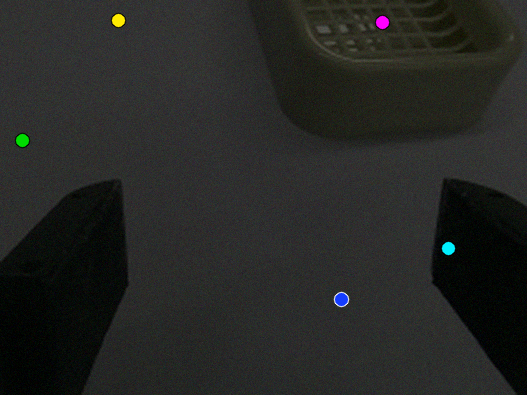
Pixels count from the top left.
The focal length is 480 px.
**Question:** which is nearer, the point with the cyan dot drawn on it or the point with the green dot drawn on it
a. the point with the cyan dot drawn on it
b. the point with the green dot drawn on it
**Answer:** a

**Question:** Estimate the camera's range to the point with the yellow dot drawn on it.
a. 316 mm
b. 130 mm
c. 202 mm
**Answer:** c

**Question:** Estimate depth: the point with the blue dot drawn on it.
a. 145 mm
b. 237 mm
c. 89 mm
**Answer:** a

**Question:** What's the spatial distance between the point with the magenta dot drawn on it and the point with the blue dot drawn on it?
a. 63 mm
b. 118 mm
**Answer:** b

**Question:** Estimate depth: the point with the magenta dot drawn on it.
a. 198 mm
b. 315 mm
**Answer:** a

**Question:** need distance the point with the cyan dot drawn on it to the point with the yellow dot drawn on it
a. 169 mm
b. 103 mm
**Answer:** a

